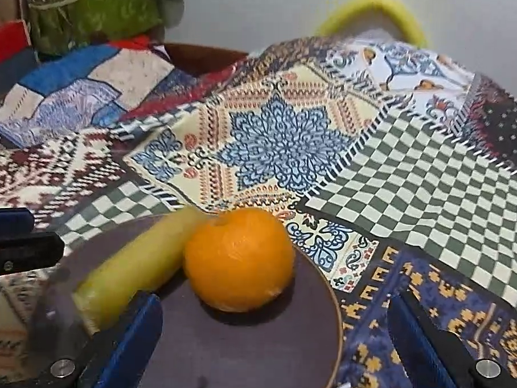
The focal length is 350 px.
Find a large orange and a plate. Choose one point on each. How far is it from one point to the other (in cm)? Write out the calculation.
Large orange: pixel (240, 256), depth ~ 18.4 cm
Plate: pixel (230, 387), depth ~ 17.0 cm
Offset in the image plane ~ 7.0 cm
Depth offset = 18.4 - 17.0 = 1.4 cm
Distance = sqrt(offset in the image plane**2 + depth offset**2) = sqrt(7.0**2 + 1.4**2) = 7.1 cm
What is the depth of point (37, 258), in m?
0.139
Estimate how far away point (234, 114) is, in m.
0.359
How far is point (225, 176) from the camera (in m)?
0.322
